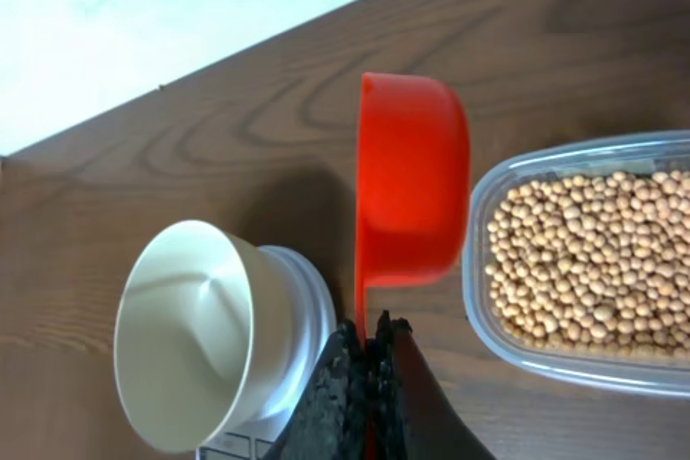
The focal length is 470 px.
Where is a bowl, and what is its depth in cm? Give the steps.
Pixel: (641, 155)
Edge pixels: (642, 134), (642, 392)
Span in pixels = 392 − 134 = 258 px
Real span ≈ 12.1 cm
Distance = focal length × real span / span in pixels = 470 × 12.1 / 258 = 22.0 cm
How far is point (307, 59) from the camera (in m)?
0.482
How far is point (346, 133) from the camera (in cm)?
43.2
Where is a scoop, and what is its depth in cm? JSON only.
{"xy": [414, 144], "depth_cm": 9.6}
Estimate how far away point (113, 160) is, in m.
0.674
